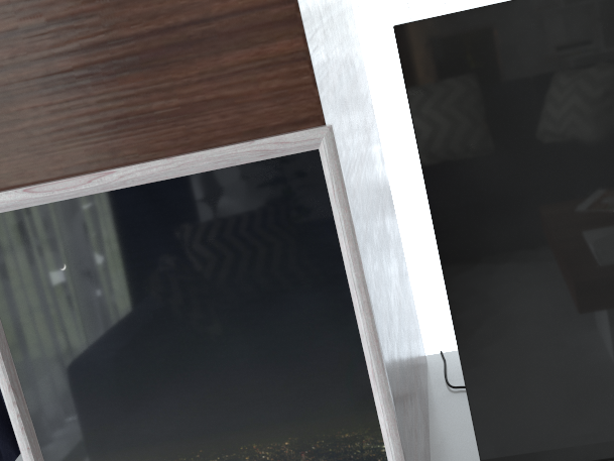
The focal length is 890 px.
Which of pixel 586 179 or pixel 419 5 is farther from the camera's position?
pixel 419 5

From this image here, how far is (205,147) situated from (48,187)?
0.20 meters

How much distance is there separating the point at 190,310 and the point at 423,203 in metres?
1.58

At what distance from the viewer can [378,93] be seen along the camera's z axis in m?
2.54

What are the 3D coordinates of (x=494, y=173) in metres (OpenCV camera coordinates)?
(0.26, -0.08, 1.20)

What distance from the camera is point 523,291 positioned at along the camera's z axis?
125 centimetres

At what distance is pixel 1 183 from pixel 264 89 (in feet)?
1.17

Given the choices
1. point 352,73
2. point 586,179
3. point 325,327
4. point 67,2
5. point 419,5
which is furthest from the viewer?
point 419,5

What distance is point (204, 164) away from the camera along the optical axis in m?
1.08

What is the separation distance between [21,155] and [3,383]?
0.30 m

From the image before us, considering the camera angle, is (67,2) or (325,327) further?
(325,327)

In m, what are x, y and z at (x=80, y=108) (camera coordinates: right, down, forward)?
(-0.27, -0.15, 1.09)

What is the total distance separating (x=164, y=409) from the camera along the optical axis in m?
1.17

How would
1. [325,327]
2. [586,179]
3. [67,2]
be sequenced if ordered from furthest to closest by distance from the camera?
1. [586,179]
2. [325,327]
3. [67,2]

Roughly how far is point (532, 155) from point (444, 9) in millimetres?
1349

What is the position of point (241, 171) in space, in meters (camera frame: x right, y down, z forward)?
(-0.08, -0.07, 1.08)

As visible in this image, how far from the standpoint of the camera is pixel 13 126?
3.62 feet

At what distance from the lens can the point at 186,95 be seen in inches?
42.0

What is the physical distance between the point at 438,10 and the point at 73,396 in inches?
65.5

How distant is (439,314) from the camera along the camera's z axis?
2722 mm

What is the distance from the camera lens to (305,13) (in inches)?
42.0

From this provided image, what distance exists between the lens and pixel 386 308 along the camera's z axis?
1.35 metres

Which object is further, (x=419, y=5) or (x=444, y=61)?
(x=419, y=5)
